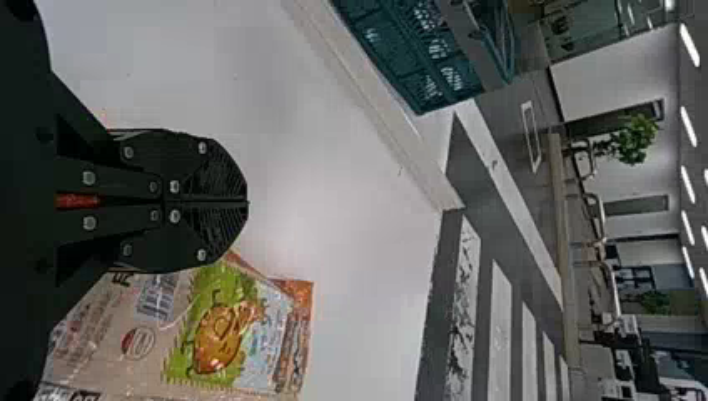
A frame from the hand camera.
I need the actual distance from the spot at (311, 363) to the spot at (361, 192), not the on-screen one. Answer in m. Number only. 0.2
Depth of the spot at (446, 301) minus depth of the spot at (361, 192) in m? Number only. 1.9
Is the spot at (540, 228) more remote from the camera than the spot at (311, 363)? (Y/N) Y
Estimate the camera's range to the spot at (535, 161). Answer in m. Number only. 5.8
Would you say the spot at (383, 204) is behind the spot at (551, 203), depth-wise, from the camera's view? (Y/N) N
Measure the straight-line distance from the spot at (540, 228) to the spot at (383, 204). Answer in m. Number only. 5.4
